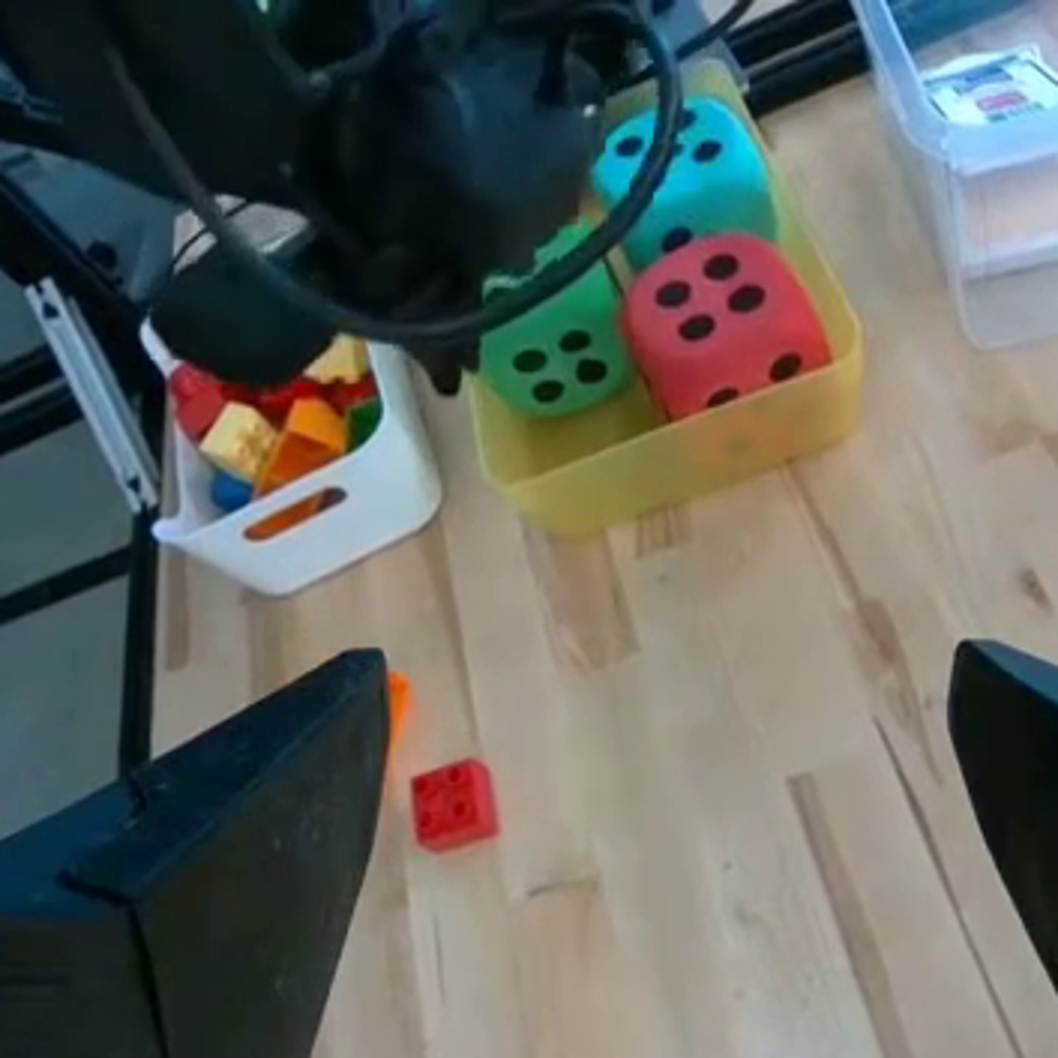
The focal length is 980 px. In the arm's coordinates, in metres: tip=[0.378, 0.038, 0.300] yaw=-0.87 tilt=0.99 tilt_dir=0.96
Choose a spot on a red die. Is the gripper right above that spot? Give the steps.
Red die: pixel (708, 316)
Where the gripper would land: (945, 1027)
Gap right in the picture ≈ -0.043 m
Gap up in the picture ≈ 0.284 m
Picture right, in the arm's axes = (cos(yaw), sin(yaw)) = (cos(-0.87), sin(-0.87)) = (0.645, -0.764)
Picture up, in the arm's axes = (-sin(yaw), cos(yaw)) = (0.764, 0.645)
Move = gap right · picture right + gap up · picture up = -0.043 · (0.645, -0.764) + 0.284 · (0.764, 0.645) = (0.189, 0.216) m
Target = tip + move = (0.378, 0.038) + (0.189, 0.216) = (0.567, 0.254) m
Distance to move = √(0.189² + 0.216²) = 0.287 m
Lined up (within 0.02 m)? 0.287 ≥ 0.02, so no
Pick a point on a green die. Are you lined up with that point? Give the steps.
Green die: pixel (555, 343)
Where the gripper would land: (945, 1027)
Gap right in the picture ≈ -0.127 m
Gap up in the picture ≈ 0.314 m
Picture right, in the arm's axes = (cos(yaw), sin(yaw)) = (cos(-0.87), sin(-0.87)) = (0.645, -0.764)
Picture up, in the arm's axes = (-sin(yaw), cos(yaw)) = (0.764, 0.645)
Move = gap right · picture right + gap up · picture up = -0.127 · (0.645, -0.764) + 0.314 · (0.764, 0.645) = (0.158, 0.300) m
Target = tip + move = (0.378, 0.038) + (0.158, 0.300) = (0.536, 0.338) m
Distance to move = √(0.158² + 0.300²) = 0.339 m
Lined up (within 0.02 m)? 0.339 ≥ 0.02, so no
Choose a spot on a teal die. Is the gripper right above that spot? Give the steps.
Teal die: pixel (693, 190)
Where the gripper would land: (945, 1027)
Gap right in the picture ≈ -0.045 m
Gap up in the picture ≈ 0.377 m
Picture right, in the arm's axes = (cos(yaw), sin(yaw)) = (cos(-0.87), sin(-0.87)) = (0.645, -0.764)
Picture up, in the arm's axes = (-sin(yaw), cos(yaw)) = (0.764, 0.645)
Move = gap right · picture right + gap up · picture up = -0.045 · (0.645, -0.764) + 0.377 · (0.764, 0.645) = (0.259, 0.278) m
Target = tip + move = (0.378, 0.038) + (0.259, 0.278) = (0.637, 0.316) m
Distance to move = √(0.259² + 0.278²) = 0.380 m
Lined up (within 0.02 m)? 0.380 ≥ 0.02, so no
